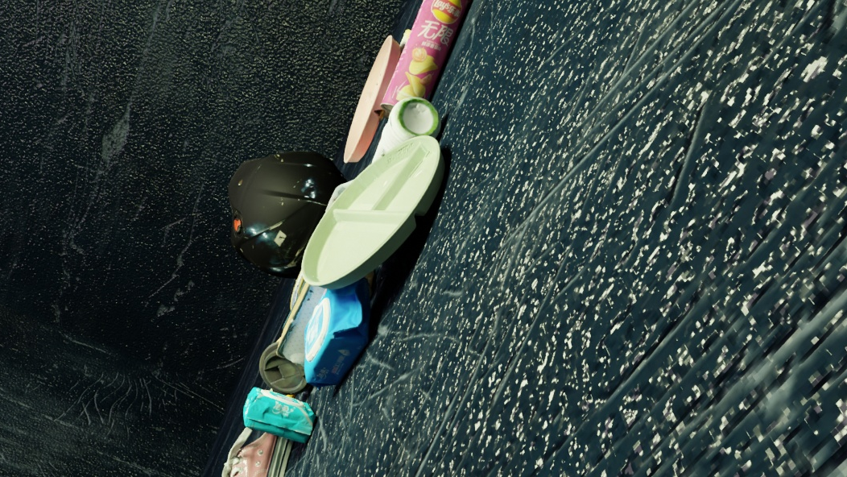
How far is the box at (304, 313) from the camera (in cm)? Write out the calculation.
Endpoints: (372, 272), (288, 359)
Actual span ≈ 16.7 cm
Apparent span = √((372 - 288)² + (359 - 272)²) = 121 px
Focal length ≈ 740 px
Distance = focal length × actual span / apparent span = 740 × 16.7 / 121 = 102.1 cm
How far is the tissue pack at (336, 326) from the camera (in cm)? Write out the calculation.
Endpoints: (337, 289), (335, 385)
Actual span ≈ 12.1 cm
Apparent span = √((337 - 335)² + (385 - 289)²) = 96 px
Distance = focal length × actual span / apparent span = 740 × 12.1 / 96 = 93.3 cm
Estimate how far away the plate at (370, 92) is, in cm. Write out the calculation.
Endpoints: (393, 37), (351, 162)
Actual span ≈ 23.2 cm
Apparent span = √((393 - 351)² + (162 - 37)²) = 132 px
Distance = focal length × actual span / apparent span = 740 × 23.2 / 132 = 130.1 cm
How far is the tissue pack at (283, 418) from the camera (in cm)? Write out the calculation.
Endpoints: (243, 405), (313, 425)
Actual span ≈ 10.3 cm
Apparent span = √((313 - 243)² + (425 - 405)²) = 73 px
Distance = focal length × actual span / apparent span = 740 × 10.3 / 73 = 104.4 cm
